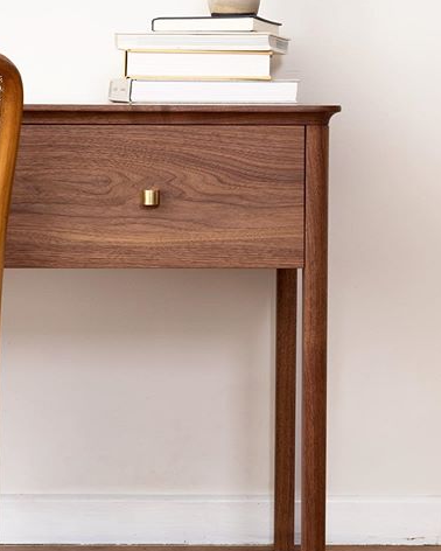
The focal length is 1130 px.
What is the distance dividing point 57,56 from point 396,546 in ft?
3.69

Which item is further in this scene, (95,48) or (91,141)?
(95,48)

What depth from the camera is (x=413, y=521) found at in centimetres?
219

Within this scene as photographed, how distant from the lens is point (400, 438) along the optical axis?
7.23 ft

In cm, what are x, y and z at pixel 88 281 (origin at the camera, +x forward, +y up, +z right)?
(216, -1, -25)

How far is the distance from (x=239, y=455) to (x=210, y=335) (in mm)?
238

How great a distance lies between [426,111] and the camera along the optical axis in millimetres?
2151

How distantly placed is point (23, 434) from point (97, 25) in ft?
2.59

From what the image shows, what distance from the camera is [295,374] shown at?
210 cm

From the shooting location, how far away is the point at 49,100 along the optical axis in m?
2.11

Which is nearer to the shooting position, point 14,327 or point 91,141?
point 91,141

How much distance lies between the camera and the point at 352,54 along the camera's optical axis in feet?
7.01

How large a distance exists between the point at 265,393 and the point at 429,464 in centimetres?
35

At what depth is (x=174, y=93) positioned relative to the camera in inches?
66.8

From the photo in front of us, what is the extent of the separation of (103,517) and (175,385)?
28 cm

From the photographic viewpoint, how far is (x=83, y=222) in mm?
1599

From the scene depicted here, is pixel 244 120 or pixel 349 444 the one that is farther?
pixel 349 444

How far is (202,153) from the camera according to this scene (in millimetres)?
1595

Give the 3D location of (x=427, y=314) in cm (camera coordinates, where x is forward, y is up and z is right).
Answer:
(219, -7, 40)

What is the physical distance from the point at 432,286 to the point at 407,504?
0.42m

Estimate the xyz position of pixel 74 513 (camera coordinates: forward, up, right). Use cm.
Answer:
(216, -45, -28)
